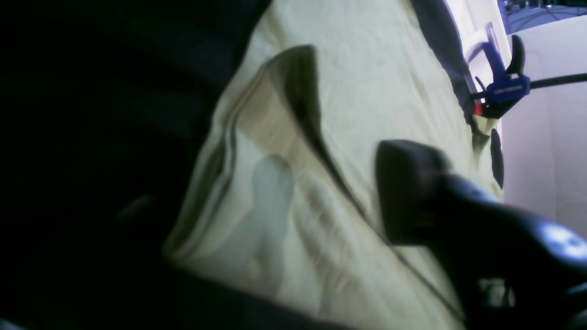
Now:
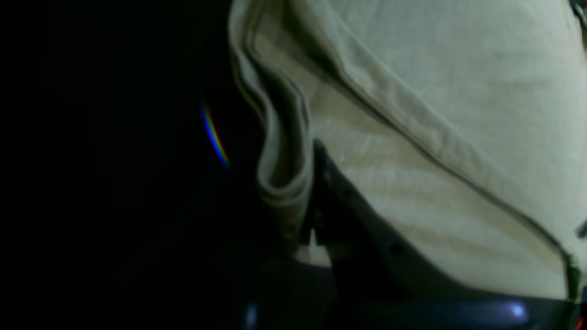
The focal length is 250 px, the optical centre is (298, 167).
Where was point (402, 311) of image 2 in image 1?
on the gripper
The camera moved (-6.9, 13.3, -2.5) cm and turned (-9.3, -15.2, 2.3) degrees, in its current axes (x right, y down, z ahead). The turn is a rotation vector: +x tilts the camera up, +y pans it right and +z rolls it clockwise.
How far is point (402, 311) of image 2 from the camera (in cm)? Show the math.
Same point in image 1: it moves with the camera, so can't triangulate
Estimated depth ≈ 4.4 cm
